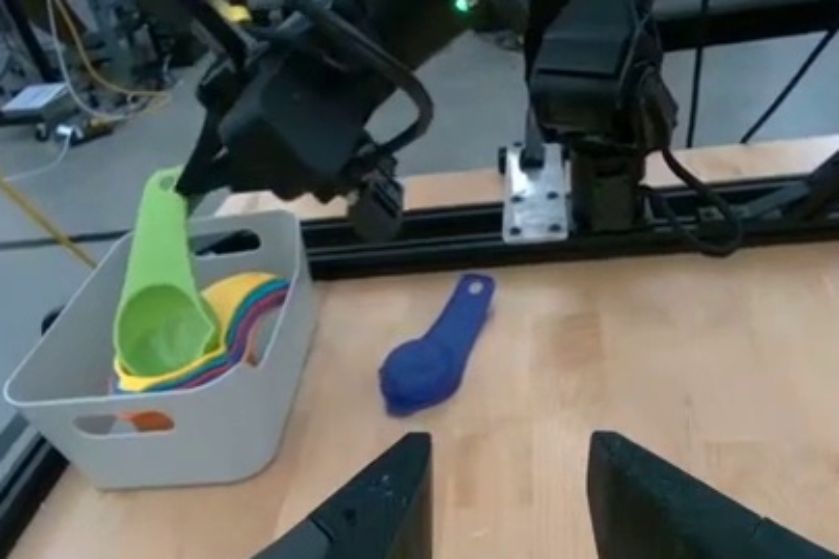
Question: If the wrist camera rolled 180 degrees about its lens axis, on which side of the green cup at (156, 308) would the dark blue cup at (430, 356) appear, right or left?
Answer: left

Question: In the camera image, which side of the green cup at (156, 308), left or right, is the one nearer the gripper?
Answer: right

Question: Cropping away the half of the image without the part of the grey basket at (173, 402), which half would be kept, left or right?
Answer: left

